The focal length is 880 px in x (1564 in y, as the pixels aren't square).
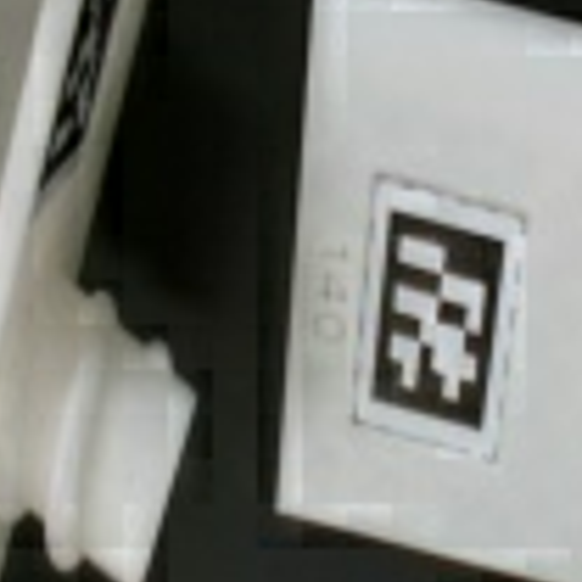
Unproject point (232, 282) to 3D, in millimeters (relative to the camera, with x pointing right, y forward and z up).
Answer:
(-11, 165, 1)

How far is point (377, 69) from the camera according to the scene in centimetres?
14.5

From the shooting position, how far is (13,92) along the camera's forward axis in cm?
16.3

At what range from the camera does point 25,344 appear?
0.426ft

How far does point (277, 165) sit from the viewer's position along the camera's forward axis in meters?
0.160

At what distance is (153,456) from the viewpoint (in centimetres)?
13.4

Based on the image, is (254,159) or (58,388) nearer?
(58,388)

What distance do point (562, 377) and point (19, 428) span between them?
8.8cm

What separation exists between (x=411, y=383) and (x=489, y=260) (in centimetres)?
1.8

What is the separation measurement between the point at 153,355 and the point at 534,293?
0.208ft

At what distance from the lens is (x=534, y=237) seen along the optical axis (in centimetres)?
14.6

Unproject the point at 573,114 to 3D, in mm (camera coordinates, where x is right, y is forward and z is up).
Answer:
(46, 143, 16)

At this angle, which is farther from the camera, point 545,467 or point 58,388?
point 545,467

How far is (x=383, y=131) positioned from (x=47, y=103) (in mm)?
55

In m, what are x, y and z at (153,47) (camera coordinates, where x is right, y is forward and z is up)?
(-0.024, 0.159, 0.024)

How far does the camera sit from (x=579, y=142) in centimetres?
14.3

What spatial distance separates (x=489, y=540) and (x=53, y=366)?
0.252ft

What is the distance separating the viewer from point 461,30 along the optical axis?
143 millimetres

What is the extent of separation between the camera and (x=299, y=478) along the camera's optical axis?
0.157 meters

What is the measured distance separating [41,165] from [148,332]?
1.98 inches
